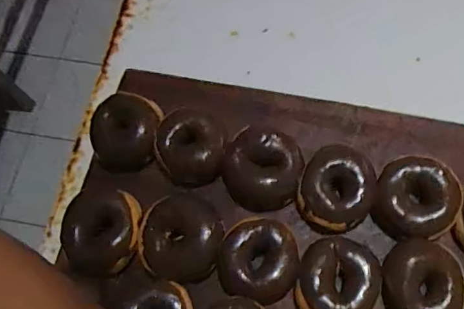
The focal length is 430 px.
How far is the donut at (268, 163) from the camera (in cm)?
53.4
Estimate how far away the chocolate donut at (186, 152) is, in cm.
53.8
